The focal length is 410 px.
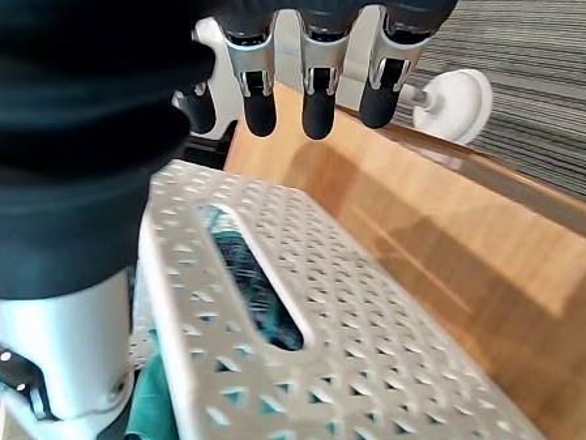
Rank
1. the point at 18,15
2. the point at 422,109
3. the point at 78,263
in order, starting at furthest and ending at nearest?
1. the point at 422,109
2. the point at 78,263
3. the point at 18,15

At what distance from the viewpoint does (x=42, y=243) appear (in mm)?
61

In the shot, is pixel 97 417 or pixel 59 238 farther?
pixel 97 417

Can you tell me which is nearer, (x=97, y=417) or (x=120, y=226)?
(x=120, y=226)

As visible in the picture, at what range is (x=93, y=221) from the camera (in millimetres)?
63

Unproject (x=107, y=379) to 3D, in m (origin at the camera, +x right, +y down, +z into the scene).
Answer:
(-0.041, 0.035, 0.089)

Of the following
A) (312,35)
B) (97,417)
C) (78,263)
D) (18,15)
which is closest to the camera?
(18,15)

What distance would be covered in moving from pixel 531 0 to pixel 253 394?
0.732m

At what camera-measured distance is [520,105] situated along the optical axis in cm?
62.1

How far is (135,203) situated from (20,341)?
34 millimetres

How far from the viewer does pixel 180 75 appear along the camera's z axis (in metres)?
0.062

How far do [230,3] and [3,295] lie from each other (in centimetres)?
6.5

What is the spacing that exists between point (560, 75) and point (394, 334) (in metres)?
0.592

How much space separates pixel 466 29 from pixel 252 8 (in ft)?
2.417

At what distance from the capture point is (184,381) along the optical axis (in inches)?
3.92

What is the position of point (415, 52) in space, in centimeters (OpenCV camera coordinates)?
(4.4, -6.0, 15.0)

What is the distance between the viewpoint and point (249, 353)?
4.62 inches

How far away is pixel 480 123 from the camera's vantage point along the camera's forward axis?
661 mm

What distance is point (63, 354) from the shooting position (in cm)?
7.7

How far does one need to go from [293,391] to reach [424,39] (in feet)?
0.389

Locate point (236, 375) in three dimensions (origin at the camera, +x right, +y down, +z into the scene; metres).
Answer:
(-0.015, 0.041, 0.108)

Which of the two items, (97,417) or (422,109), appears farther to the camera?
(422,109)

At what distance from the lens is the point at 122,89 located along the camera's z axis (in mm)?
54
